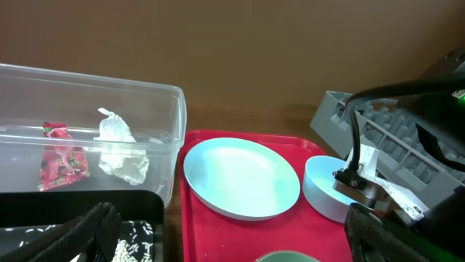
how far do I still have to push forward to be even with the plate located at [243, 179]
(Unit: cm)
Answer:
24.0 cm
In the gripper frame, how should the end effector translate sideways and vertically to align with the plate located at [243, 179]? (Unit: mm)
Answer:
16 mm right and 166 mm down
